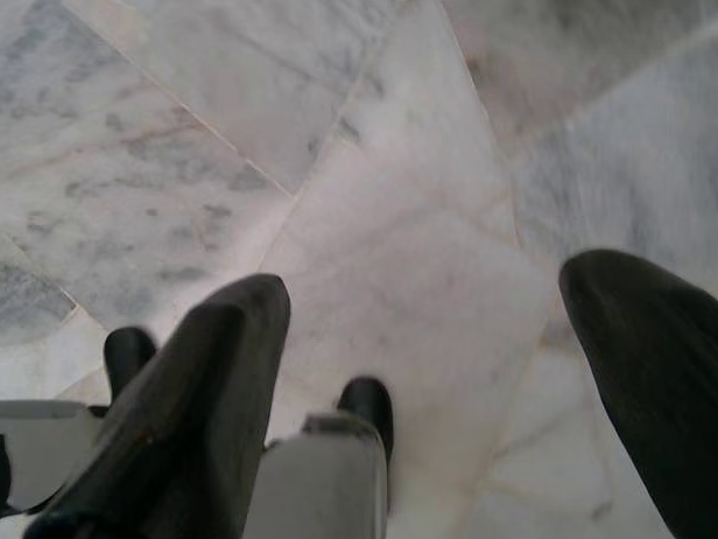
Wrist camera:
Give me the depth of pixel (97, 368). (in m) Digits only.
0.654
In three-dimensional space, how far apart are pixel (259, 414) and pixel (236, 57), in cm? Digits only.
68.1
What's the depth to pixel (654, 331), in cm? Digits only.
7.0
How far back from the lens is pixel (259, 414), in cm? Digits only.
7.7
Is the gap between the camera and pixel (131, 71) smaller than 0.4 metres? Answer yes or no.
no
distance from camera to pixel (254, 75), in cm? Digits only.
65.3
